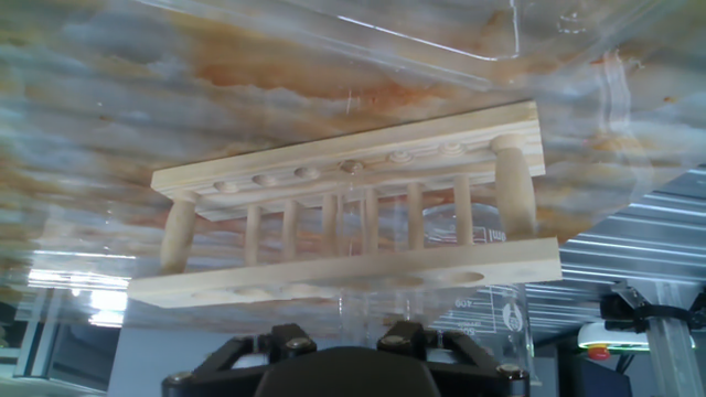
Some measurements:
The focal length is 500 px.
Input: The pale wooden test tube rack located at 461,150 length?
Output: 217 mm
Input: Camera distance of the pale wooden test tube rack located at 461,150?
Output: 266 mm
